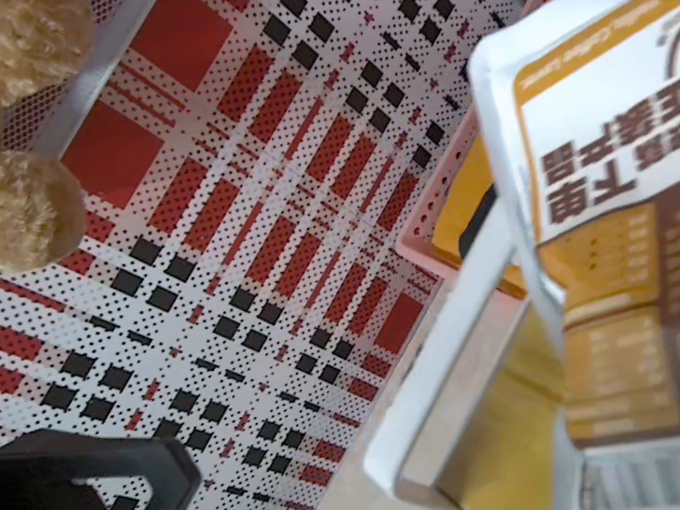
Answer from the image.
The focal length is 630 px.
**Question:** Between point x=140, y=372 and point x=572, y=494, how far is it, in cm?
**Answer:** 59.8 cm

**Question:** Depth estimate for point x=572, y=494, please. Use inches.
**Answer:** 4.2 in

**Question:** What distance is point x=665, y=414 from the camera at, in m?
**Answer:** 0.093 m

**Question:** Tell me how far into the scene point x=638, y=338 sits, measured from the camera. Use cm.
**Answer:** 10.1 cm

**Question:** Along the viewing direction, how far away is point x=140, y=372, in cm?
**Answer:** 65.6 cm

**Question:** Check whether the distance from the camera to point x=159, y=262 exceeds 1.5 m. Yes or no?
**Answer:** no

